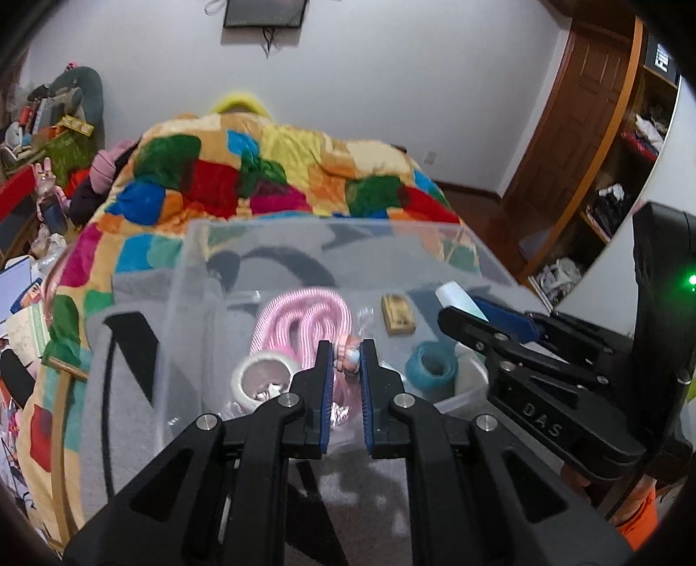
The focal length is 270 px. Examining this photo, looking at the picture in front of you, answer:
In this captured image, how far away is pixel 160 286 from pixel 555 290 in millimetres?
1628

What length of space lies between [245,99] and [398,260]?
1.435m

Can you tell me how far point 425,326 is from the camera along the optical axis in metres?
0.241

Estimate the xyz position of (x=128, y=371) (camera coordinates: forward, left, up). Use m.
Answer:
(0.143, 0.168, -0.069)

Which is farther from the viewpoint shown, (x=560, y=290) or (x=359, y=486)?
(x=560, y=290)

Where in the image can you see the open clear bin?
(330, 227)

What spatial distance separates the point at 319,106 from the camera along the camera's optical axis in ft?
4.265

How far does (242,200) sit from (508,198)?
229.7cm

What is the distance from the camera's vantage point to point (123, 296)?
0.284 meters

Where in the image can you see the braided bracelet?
(348, 356)

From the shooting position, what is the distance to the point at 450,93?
4.469 ft

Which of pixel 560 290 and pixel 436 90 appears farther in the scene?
pixel 436 90

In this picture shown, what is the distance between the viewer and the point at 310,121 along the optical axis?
1.365 meters

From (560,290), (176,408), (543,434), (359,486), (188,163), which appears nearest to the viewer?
(543,434)

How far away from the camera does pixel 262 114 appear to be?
123.0 centimetres

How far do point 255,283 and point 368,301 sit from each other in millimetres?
104

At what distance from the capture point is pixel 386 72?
1204 mm

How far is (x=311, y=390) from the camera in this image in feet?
0.285

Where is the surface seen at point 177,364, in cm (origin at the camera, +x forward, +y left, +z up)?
(10.5, 8.2, -4.0)
